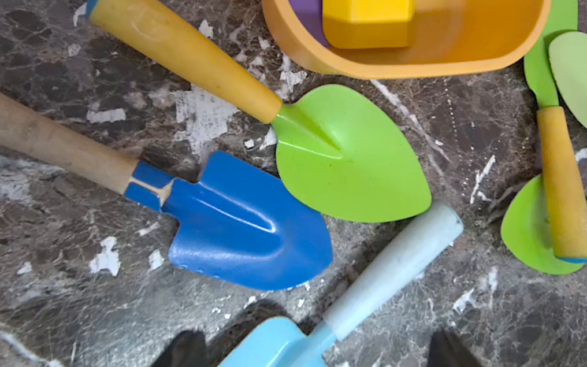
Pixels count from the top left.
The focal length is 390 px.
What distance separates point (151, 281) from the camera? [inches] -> 8.8 inches.
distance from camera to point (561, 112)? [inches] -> Depth: 10.6 inches.
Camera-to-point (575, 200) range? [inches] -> Roughly 10.2 inches from the viewpoint.
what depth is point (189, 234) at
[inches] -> Looks like 8.5 inches.
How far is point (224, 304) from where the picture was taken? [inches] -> I'd estimate 9.3 inches.
